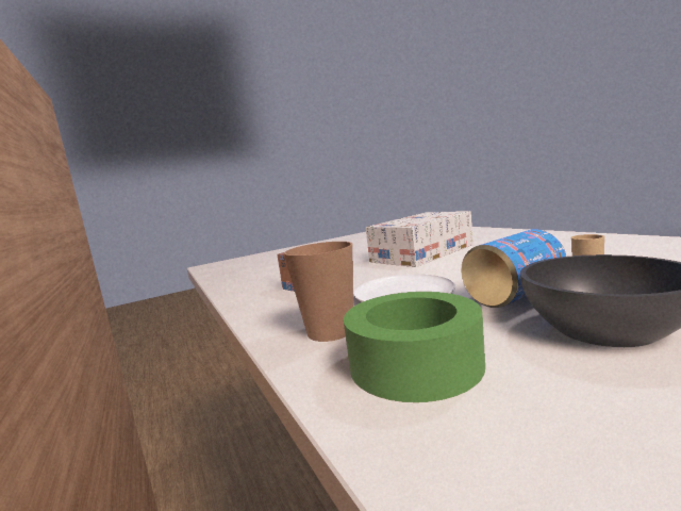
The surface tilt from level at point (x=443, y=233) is 90°.
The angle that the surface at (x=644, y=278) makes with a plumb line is 21°.
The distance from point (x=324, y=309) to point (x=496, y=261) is 195 mm.
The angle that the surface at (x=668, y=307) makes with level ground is 79°.
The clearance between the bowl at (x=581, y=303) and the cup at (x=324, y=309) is 165 mm.
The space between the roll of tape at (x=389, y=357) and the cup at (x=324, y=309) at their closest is 34 mm.
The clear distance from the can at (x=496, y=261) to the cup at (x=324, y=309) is 137 mm.
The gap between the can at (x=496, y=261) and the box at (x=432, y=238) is 177 mm.
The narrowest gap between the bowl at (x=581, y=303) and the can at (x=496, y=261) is 9 mm.
